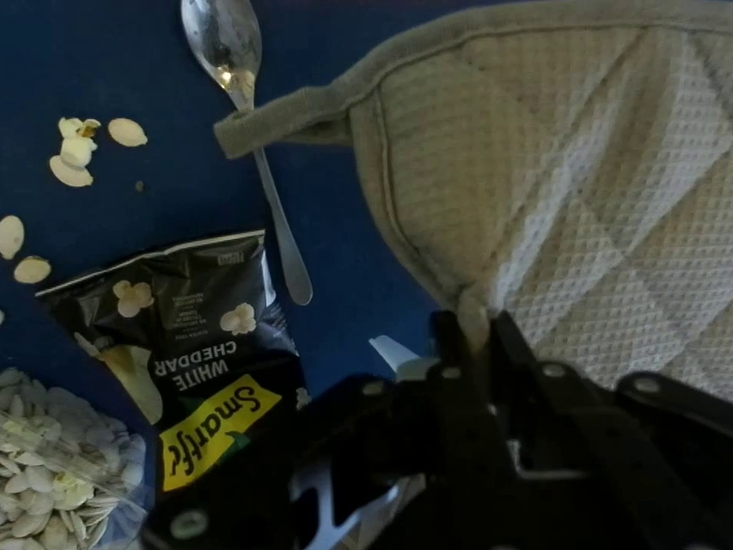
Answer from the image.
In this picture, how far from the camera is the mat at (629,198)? Approximately 17.9 centimetres.
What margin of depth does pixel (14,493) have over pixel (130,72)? 4.3 centimetres behind.
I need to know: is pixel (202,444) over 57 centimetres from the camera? No.
